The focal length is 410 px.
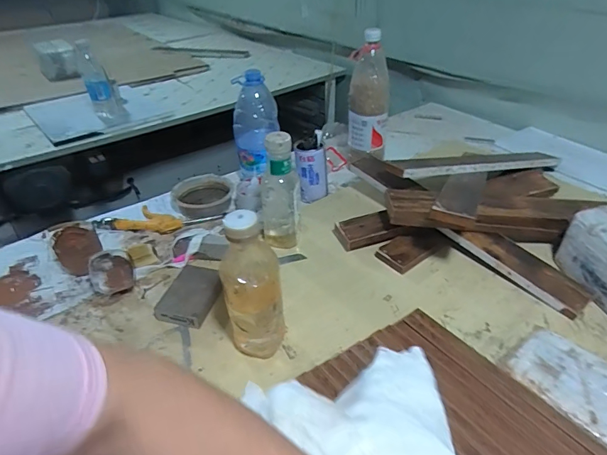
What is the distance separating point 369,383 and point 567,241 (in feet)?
1.45

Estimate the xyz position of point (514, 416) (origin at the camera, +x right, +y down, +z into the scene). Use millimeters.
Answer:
(217, 194, 420)

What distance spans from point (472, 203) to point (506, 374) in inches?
11.50

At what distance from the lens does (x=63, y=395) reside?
230mm

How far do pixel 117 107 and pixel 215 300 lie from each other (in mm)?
964

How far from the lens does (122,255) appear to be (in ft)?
2.23

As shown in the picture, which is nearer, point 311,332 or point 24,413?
point 24,413

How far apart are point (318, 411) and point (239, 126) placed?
0.65 meters

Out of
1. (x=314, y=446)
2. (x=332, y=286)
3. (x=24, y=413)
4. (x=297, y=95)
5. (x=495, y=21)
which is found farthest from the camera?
(x=297, y=95)

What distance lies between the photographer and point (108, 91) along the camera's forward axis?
1251 millimetres

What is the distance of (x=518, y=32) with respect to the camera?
1194 millimetres

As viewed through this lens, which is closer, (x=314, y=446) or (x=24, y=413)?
(x=24, y=413)

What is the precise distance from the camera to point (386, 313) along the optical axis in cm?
61.6

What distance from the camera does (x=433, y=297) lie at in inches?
24.97

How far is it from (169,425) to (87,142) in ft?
3.42

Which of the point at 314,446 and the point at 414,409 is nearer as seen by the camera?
the point at 314,446

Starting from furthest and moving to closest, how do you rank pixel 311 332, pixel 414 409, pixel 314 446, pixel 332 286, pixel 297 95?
pixel 297 95 > pixel 332 286 > pixel 311 332 > pixel 414 409 > pixel 314 446

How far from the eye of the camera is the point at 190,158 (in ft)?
5.90

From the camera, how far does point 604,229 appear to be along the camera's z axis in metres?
0.60

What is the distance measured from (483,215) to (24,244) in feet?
2.74

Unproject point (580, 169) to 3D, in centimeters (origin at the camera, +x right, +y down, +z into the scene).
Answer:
(63.8, -13.2, 94.2)

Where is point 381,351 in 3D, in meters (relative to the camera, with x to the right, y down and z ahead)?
(0.091, 0.144, 0.475)

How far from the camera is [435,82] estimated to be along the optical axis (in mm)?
1330
